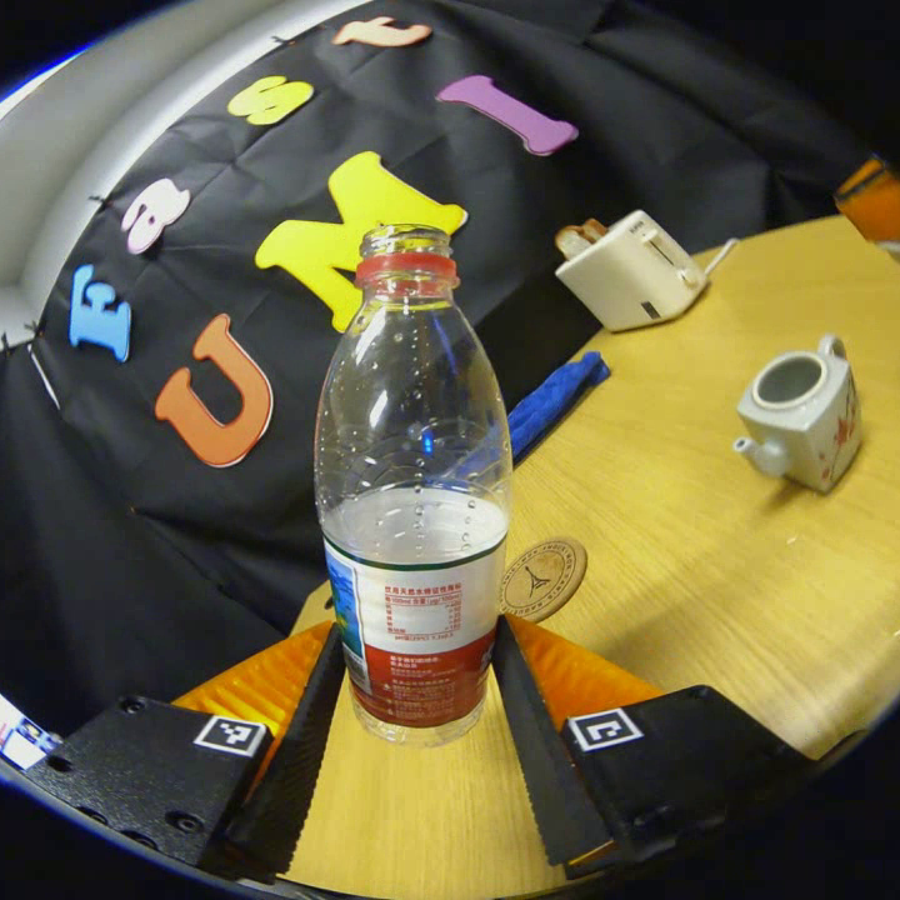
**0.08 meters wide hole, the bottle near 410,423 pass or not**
yes

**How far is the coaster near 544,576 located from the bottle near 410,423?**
24.6 centimeters

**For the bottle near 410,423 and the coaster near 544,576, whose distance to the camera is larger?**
the coaster

